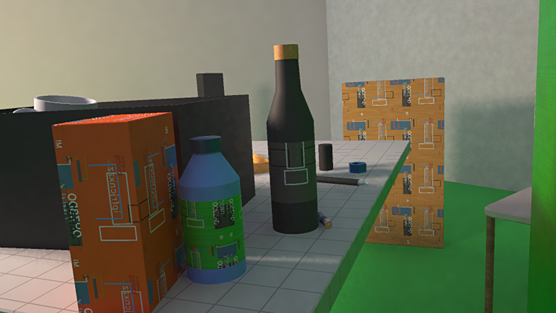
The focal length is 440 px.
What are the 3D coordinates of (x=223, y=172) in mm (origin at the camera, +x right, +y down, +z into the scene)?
(-52, 16, 419)

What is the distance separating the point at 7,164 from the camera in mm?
536

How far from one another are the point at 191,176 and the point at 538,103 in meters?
1.005

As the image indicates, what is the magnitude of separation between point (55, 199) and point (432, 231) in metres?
2.196

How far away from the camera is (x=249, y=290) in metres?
0.406

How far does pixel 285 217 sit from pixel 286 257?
0.077 m

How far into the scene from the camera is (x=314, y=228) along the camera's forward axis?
55.7cm

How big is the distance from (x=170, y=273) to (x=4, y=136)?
0.939 feet

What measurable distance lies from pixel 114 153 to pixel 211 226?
115mm

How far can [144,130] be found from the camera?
37.5 centimetres

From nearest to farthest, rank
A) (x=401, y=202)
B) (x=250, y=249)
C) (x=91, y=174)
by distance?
(x=91, y=174) < (x=250, y=249) < (x=401, y=202)

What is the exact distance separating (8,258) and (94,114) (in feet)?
0.671

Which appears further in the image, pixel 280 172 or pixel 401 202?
pixel 401 202

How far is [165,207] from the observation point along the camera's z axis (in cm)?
41.4

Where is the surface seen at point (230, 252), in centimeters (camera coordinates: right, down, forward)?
(-4.6, 9.3, 42.5)

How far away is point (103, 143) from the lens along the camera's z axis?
35.1cm

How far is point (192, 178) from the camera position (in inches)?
16.28

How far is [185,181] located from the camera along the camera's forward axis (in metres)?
0.417

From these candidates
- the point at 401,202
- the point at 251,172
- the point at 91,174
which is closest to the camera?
the point at 91,174

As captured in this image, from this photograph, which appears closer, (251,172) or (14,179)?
(14,179)

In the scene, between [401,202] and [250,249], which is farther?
[401,202]

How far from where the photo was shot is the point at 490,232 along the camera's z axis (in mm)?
1572

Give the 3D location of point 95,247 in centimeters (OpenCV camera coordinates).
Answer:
(-15.3, 7.6, 36.9)
